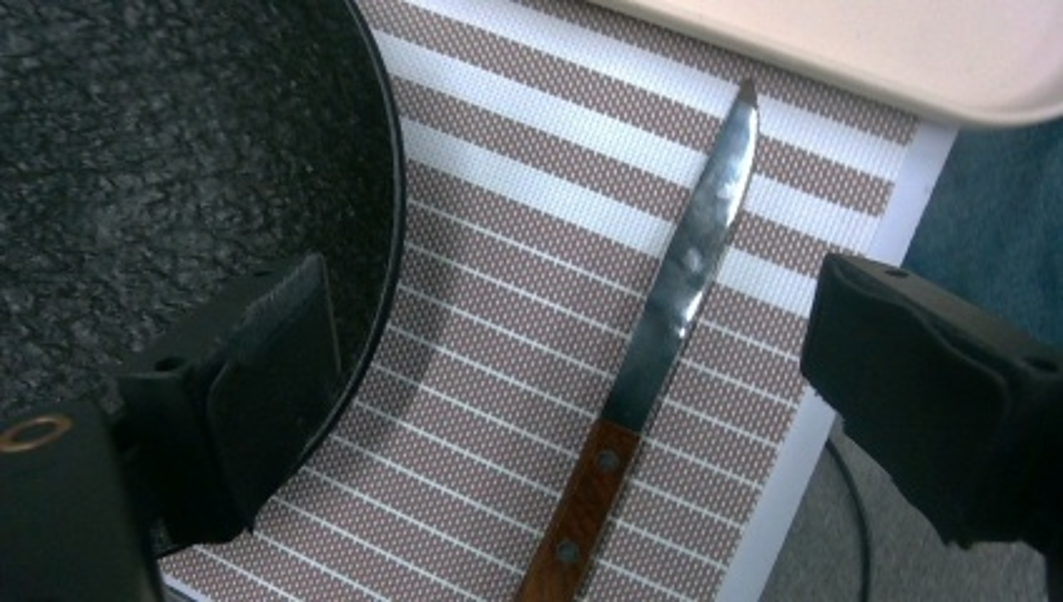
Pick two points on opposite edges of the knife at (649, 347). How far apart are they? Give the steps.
Real size ≈ 1.4 cm
Opposite edges: (629, 339), (675, 359)
Size in the image = √((675 - 629)² + (359 - 339)²) = 50 px
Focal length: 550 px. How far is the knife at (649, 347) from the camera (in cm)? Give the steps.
Distance = focal length · real size / size in the image = 550 · 1.4 / 50 = 15.4 cm
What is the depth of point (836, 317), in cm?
8.8
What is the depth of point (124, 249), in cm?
16.5
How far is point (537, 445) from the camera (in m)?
0.162
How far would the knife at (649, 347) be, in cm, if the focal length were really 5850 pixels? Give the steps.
Distance = focal length · real size / size in the image = 5850 · 1.4 / 50 = 163.8 cm
